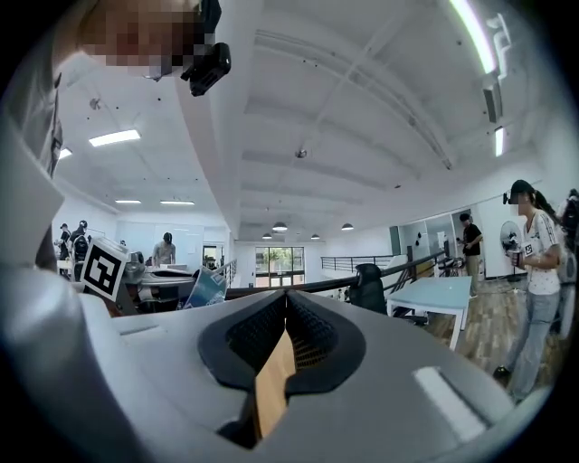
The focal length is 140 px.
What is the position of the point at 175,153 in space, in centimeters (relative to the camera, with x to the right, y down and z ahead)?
(-290.9, -189.2, 263.8)

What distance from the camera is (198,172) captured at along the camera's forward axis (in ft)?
11.517

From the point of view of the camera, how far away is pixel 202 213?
4871mm

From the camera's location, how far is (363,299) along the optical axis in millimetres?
912

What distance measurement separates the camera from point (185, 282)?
0.173 m

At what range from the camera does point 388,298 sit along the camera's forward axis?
1.127 meters

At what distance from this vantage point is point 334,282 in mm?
1144

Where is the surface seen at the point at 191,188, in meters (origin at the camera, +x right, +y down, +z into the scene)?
(-3.532, -1.401, 4.248)

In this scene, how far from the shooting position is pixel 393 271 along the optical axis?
140.3 cm

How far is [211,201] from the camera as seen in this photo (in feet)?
16.461

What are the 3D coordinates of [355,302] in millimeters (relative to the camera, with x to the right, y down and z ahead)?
(505, 568, 894)

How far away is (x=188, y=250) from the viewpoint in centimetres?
445.1
